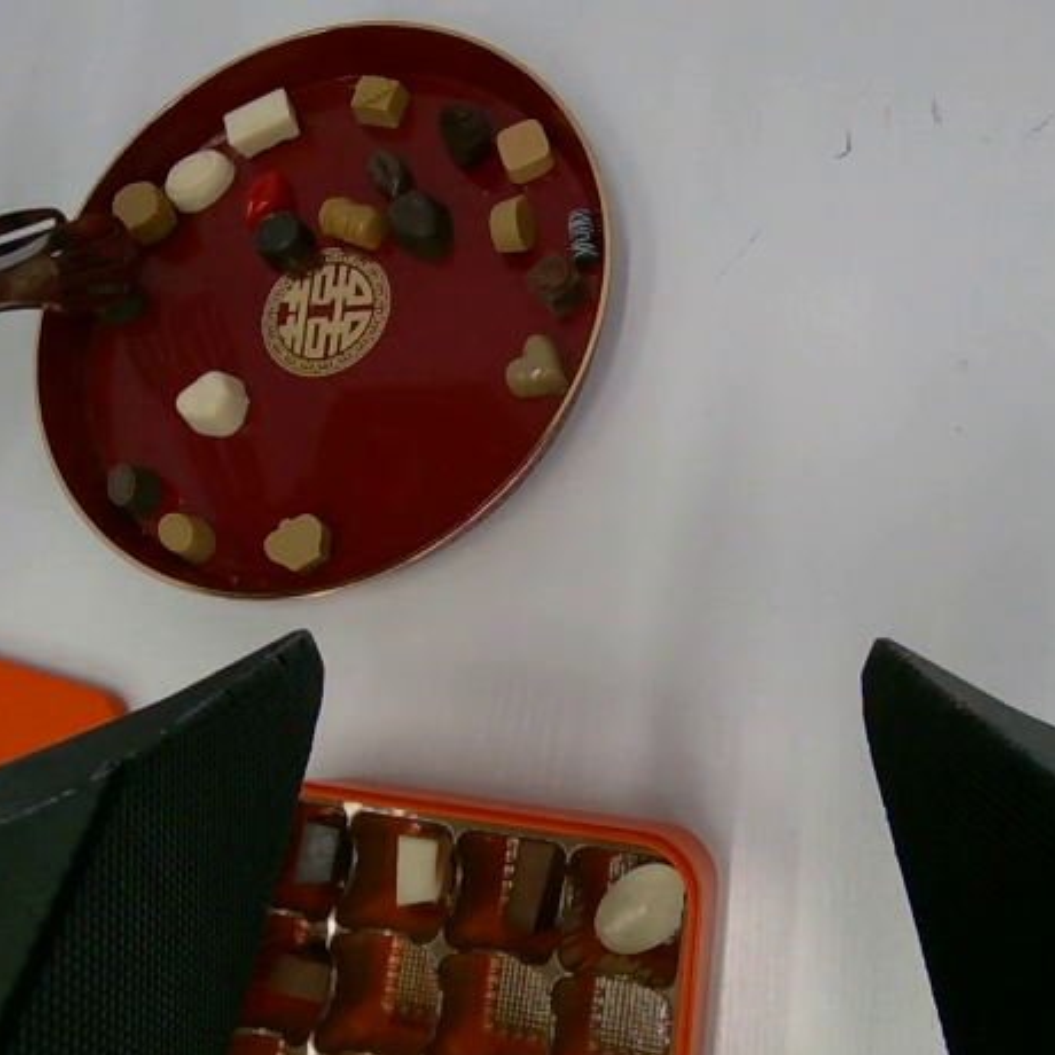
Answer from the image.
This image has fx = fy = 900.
Is the chocolate at 420,219's width under 8 centimeters? Yes or no?
yes

The round red plate at 404,446 is how far from the camera? Roughly is fine.
42 centimeters

